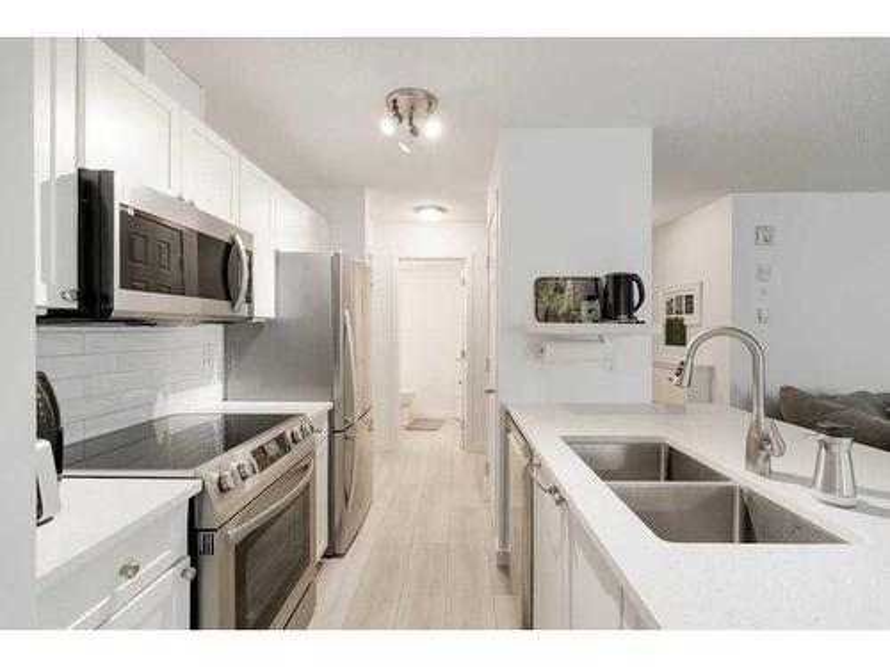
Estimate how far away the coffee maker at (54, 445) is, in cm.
103.9
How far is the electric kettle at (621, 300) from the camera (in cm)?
244.7
